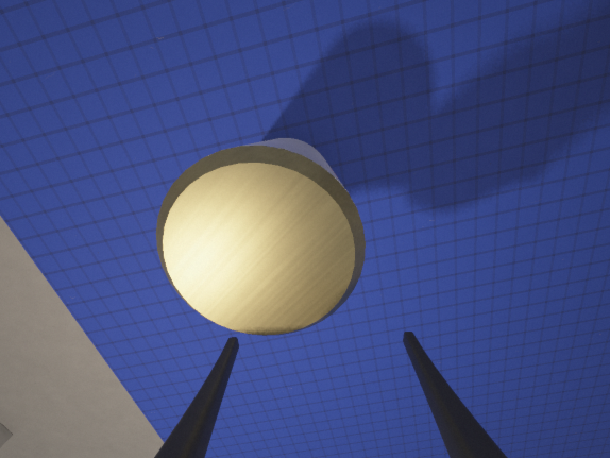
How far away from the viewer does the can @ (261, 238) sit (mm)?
Its depth is about 76 mm.
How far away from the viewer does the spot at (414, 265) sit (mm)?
Its depth is about 215 mm.
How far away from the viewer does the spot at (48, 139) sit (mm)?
Its depth is about 184 mm.
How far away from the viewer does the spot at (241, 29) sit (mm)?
Its depth is about 161 mm.
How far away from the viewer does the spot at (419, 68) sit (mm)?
Its depth is about 167 mm.
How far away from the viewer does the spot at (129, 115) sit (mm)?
Its depth is about 178 mm.
